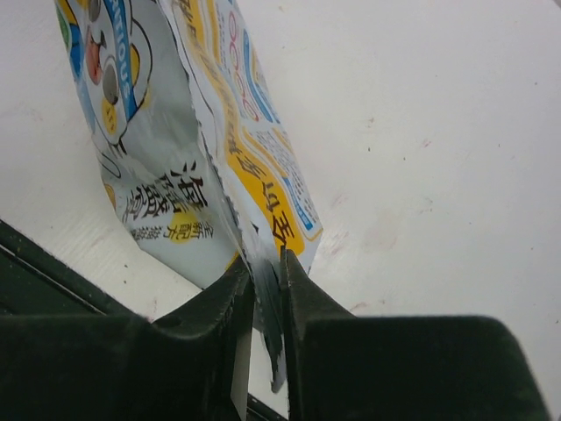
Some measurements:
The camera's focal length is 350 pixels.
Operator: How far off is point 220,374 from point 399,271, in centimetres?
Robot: 41.4 centimetres
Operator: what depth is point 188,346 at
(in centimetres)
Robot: 4.7 centimetres
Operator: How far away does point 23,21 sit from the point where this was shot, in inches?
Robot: 14.4 inches
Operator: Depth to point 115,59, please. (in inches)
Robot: 7.1 inches
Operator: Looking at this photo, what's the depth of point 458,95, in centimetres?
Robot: 47.2 centimetres
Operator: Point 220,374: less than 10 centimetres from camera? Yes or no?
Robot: yes
